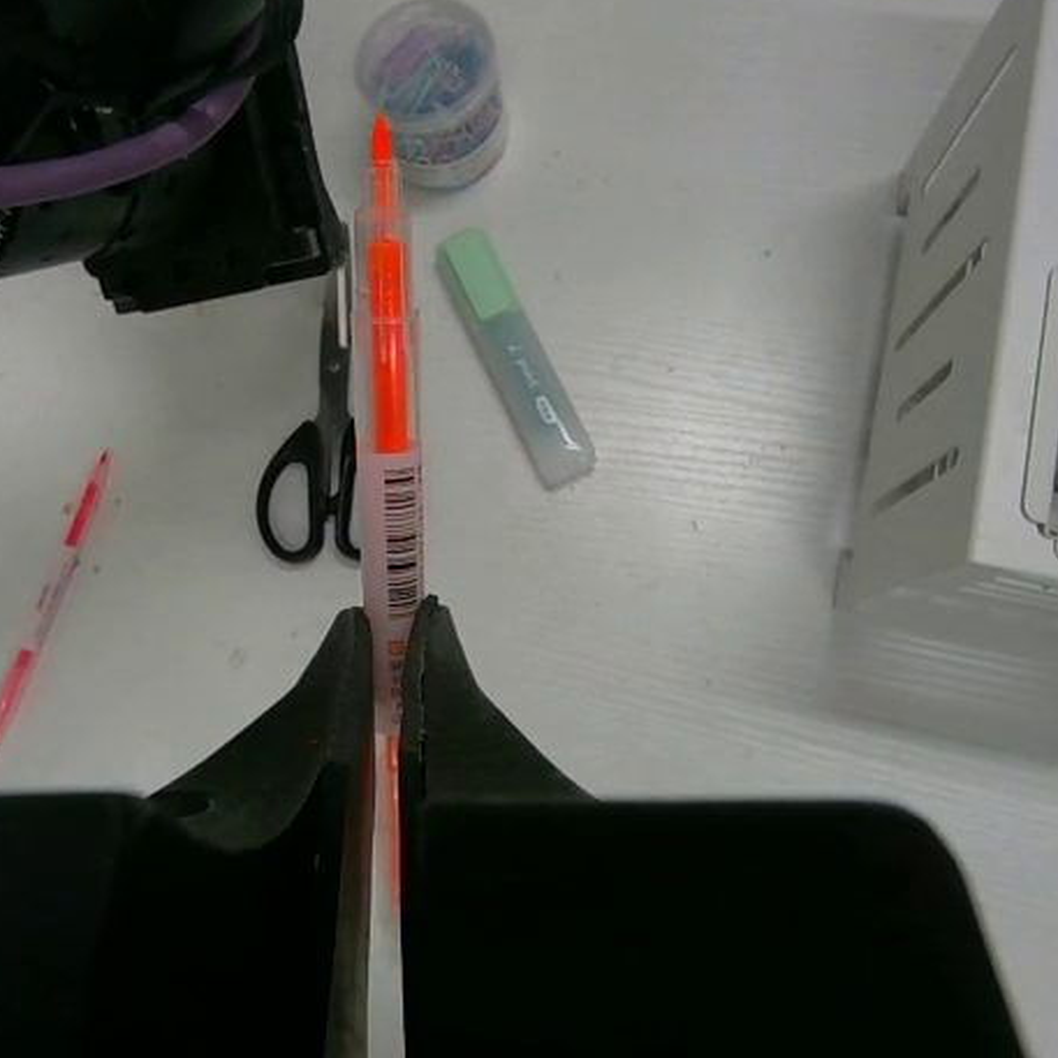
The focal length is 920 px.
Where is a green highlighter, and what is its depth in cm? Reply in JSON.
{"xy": [482, 292], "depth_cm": 38.0}
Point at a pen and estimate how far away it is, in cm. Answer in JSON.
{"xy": [86, 508], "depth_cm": 41.0}
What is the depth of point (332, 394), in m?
0.40
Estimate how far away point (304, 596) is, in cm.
38.5
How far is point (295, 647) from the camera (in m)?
0.38
